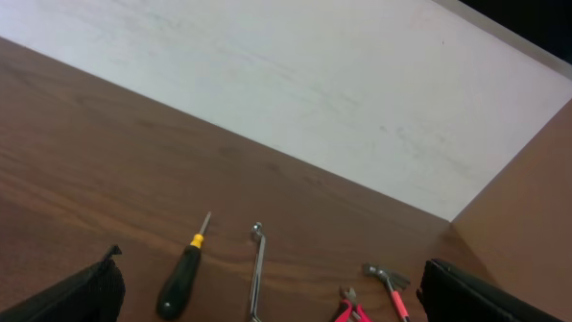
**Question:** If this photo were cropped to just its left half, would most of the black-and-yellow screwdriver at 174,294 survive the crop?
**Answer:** Yes.

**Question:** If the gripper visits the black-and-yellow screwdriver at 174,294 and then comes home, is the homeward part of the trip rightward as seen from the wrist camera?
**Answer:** Yes.

